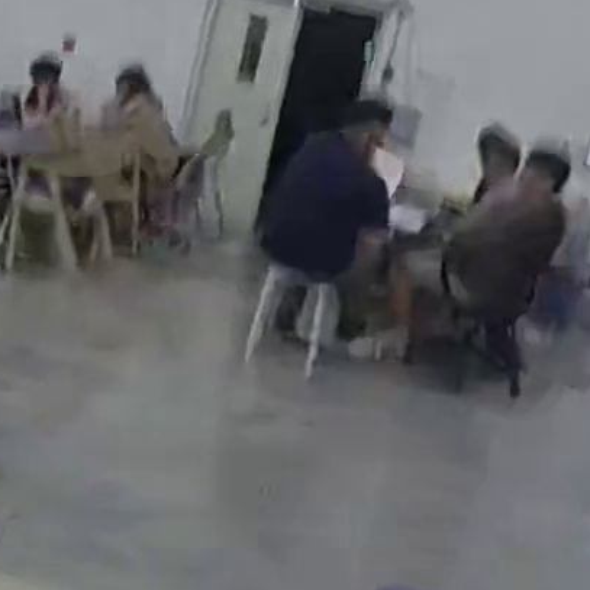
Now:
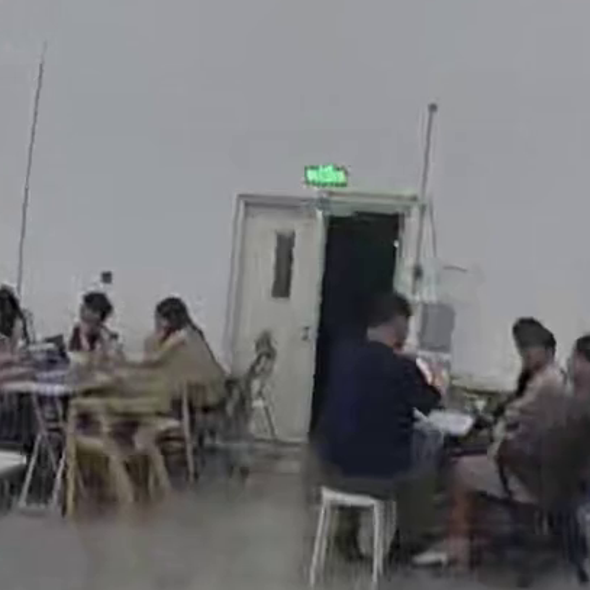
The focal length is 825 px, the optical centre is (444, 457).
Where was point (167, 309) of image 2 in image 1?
[128, 77]
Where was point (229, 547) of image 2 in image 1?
[168, 317]
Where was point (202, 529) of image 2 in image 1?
[142, 298]
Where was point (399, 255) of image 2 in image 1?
[371, 56]
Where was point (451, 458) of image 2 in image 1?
[398, 253]
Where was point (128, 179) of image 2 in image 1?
out of view
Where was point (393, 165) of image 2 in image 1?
out of view
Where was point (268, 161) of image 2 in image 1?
out of view
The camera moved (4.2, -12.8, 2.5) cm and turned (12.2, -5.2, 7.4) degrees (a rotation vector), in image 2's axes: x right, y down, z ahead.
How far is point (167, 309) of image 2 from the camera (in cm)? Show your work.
Match in image 1: (128, 77)
Lens distortion: too large to triangulate
Depth ≈ 522.9 cm
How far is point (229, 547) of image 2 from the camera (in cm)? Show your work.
Match in image 1: (168, 317)
Lens distortion: too large to triangulate
Depth ≈ 410.6 cm
